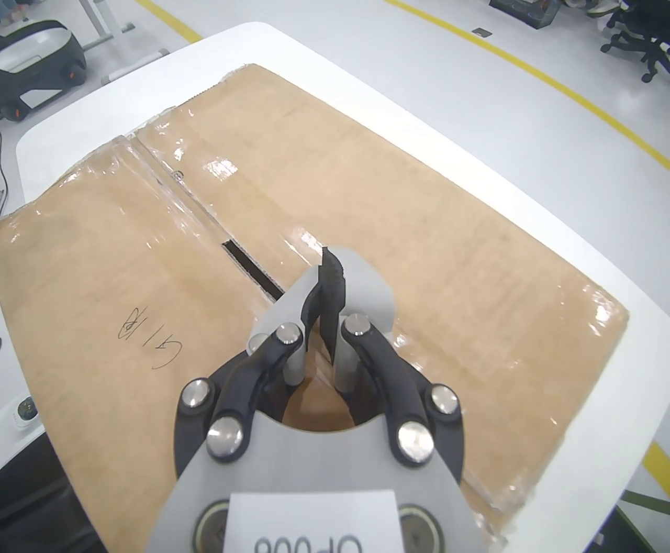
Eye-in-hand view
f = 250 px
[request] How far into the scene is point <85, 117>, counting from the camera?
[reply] The depth is 0.450 m.
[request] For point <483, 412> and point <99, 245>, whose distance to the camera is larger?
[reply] Point <99, 245> is more distant.
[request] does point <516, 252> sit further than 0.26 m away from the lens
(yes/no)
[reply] No.
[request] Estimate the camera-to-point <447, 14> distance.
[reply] The camera is 1.699 m from point <447, 14>.
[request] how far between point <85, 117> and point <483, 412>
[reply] That's roughly 0.720 m.
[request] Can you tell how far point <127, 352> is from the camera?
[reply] About 0.119 m from the camera.
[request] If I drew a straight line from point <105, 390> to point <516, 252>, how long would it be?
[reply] Roughly 0.215 m in a straight line.
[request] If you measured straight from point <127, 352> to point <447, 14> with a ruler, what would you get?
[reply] Straight line: 2.724 m.
